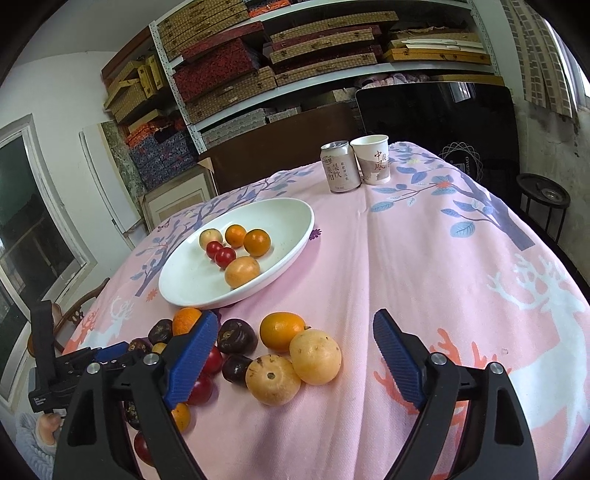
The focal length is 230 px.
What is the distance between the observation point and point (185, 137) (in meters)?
1.178

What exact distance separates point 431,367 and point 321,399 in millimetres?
107

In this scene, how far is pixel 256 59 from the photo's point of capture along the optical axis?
0.839 metres

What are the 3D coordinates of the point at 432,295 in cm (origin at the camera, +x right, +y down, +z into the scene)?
(12.1, 3.9, 17.3)

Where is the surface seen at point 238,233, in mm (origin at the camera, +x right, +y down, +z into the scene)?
(-90, -29, 342)

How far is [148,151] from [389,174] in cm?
157.8

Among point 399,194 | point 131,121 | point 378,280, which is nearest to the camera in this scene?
point 378,280

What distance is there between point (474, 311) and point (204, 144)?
142.3cm

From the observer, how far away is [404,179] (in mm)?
362

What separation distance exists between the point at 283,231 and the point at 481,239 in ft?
0.905

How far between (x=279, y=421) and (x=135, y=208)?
1.705m

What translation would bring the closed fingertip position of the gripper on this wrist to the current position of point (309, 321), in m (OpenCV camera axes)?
(0.012, 0.029, 0.080)

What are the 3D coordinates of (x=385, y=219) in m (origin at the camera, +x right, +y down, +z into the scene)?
(0.119, -0.043, 0.288)

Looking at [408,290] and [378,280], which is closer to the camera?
[408,290]

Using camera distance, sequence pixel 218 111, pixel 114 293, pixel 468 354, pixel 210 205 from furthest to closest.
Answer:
1. pixel 218 111
2. pixel 210 205
3. pixel 114 293
4. pixel 468 354

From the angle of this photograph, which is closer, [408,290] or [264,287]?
[408,290]

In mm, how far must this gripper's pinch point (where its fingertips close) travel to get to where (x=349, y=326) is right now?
78

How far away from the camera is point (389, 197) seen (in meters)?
0.335

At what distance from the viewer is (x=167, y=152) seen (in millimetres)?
1239

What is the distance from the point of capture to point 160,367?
0.065 m

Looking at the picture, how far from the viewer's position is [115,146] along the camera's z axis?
1.096 meters

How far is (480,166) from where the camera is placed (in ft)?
2.797

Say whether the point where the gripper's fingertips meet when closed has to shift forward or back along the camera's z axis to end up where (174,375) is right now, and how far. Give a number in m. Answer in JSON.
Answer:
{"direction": "back", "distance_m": 0.064}

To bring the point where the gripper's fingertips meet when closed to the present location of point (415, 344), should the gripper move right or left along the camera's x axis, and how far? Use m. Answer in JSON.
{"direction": "right", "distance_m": 0.047}

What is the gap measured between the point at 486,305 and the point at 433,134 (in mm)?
1072

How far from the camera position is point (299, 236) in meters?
0.303
